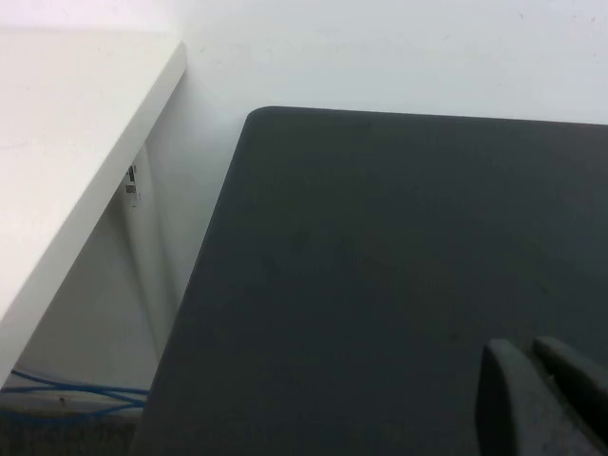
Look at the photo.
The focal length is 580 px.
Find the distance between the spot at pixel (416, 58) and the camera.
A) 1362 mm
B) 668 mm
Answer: B
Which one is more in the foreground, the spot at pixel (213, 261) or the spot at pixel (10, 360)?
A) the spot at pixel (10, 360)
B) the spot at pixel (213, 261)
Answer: A
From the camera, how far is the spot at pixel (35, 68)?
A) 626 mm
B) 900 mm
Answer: A
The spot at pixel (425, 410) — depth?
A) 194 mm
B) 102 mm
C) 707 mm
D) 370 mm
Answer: D
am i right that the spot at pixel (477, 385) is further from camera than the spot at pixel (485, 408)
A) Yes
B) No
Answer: A
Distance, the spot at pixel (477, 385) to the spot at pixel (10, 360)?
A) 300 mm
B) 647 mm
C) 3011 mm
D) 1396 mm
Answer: A
